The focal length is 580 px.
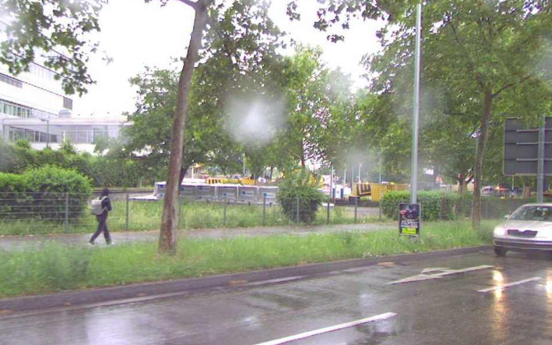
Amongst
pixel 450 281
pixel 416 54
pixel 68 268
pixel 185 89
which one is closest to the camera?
pixel 68 268

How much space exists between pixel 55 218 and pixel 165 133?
12155 millimetres

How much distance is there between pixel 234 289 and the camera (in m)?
10.2

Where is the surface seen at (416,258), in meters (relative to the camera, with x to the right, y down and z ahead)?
(3.34, 2.03, 15.12)

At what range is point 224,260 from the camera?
436 inches

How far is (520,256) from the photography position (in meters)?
16.6

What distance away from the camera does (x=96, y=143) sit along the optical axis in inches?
1272

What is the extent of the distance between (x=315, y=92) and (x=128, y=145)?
66.8 feet

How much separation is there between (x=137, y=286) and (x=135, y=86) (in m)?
27.4

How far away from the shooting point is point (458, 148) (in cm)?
4688

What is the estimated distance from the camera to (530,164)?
30047 mm

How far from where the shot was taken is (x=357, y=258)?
13.3 metres

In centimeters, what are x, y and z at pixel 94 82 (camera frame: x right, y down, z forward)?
(-424, -205, 1315)

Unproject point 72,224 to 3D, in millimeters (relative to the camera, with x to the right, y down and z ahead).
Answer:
(-7239, 1788, 19826)

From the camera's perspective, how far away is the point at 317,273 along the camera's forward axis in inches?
469

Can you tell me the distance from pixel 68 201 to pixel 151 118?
1292 centimetres

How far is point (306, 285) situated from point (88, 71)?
272 inches

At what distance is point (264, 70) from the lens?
15969 mm

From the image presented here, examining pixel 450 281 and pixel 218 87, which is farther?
pixel 218 87

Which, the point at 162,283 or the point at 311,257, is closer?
the point at 162,283

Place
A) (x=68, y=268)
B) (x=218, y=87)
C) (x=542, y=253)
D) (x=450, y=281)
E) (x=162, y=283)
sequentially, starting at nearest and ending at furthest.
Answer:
(x=68, y=268) → (x=162, y=283) → (x=450, y=281) → (x=218, y=87) → (x=542, y=253)

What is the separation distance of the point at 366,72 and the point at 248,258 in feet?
44.6

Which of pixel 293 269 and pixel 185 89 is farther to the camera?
pixel 185 89
